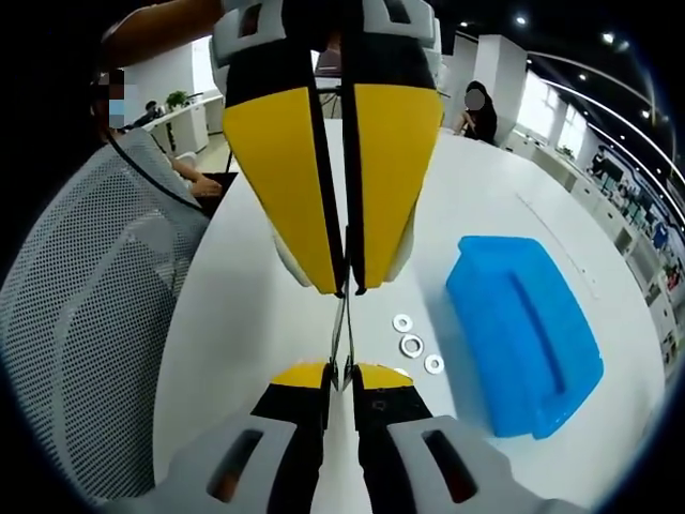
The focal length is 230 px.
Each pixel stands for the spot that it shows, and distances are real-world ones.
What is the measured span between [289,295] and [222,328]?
6.4 cm

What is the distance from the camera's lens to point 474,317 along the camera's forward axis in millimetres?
154

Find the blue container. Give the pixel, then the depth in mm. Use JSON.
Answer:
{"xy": [531, 333], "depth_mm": 162}

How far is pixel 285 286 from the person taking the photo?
0.191m

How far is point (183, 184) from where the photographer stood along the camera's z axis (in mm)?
216

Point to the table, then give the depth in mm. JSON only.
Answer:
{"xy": [241, 320], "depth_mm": 163}

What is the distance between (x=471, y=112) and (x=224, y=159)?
2760 millimetres

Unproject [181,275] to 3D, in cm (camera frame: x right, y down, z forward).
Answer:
(-18.4, 1.5, 20.7)

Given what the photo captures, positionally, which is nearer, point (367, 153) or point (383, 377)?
point (367, 153)

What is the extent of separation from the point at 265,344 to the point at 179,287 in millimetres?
140

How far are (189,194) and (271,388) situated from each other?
10.25 inches

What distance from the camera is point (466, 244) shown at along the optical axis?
166mm

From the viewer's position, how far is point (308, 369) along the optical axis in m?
0.095

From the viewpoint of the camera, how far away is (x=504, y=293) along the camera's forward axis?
0.196m

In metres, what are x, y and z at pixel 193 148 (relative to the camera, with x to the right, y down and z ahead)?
(-2.207, -1.655, 2.448)

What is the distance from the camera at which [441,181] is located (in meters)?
0.367

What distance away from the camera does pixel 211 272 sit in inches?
7.60

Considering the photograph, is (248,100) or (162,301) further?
(162,301)

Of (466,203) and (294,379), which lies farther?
(466,203)
